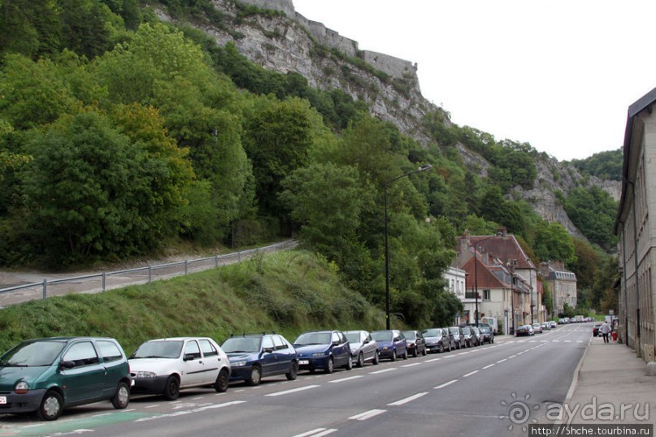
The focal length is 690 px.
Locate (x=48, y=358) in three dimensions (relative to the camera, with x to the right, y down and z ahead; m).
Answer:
(-5.44, 2.73, 13.38)

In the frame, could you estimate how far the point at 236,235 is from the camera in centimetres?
5384

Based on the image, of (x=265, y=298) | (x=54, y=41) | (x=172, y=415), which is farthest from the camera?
(x=54, y=41)

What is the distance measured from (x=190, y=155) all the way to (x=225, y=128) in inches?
120

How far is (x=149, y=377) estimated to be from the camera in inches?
624

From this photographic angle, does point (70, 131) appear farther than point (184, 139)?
No

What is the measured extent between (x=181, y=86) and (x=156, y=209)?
14608 mm

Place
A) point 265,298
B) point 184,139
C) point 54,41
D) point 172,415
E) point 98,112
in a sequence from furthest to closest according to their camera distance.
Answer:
point 54,41, point 184,139, point 98,112, point 265,298, point 172,415

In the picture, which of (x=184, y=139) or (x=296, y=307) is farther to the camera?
(x=184, y=139)

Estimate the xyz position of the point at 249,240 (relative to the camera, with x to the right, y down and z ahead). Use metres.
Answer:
(-6.16, 1.70, 54.31)

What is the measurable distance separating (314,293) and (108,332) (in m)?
17.4

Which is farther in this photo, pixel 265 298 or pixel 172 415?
pixel 265 298

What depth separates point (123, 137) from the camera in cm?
3416

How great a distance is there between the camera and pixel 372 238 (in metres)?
51.0

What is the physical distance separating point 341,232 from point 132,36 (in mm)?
24928

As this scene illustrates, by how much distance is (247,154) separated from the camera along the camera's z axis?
61469 mm

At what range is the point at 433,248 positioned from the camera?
53.9m

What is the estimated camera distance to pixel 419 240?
5400cm

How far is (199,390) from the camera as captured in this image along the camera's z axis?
18875mm

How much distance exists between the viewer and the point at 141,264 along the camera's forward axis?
122 feet

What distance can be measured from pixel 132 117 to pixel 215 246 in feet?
45.7

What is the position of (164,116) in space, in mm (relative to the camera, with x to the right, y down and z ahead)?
(-10827, -6760, 45594)

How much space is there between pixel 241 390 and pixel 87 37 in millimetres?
69636
